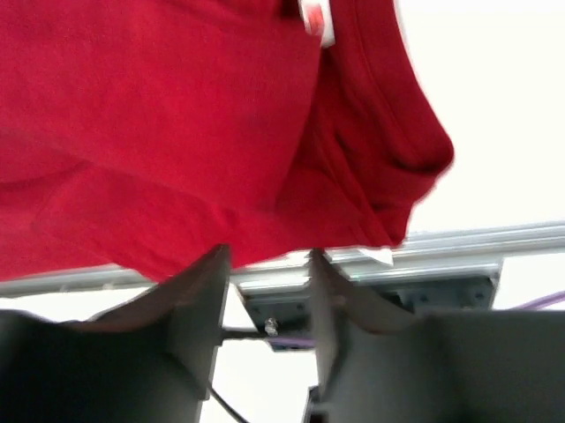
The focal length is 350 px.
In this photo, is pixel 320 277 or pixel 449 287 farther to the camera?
pixel 449 287

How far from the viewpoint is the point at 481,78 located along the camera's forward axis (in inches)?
6.30

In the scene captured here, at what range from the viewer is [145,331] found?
0.202ft

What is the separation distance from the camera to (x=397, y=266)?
0.263m

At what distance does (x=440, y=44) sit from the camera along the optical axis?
0.497 feet

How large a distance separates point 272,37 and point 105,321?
129 mm

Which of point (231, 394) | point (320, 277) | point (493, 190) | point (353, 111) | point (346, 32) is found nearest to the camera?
point (320, 277)

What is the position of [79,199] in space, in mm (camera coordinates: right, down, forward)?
(-133, -11, 223)

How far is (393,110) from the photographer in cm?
17.2

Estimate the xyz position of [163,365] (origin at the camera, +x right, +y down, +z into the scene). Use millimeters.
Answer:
(-25, 31, 71)

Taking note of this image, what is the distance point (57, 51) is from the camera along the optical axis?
166 mm

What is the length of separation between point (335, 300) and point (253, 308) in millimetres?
230

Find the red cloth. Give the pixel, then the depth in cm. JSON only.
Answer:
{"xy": [176, 106], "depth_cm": 17.0}

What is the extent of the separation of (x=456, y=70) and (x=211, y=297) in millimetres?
147

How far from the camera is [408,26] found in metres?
0.148

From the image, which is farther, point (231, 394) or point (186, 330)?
point (231, 394)

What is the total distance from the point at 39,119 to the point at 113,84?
0.049 m

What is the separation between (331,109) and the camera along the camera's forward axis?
172 mm
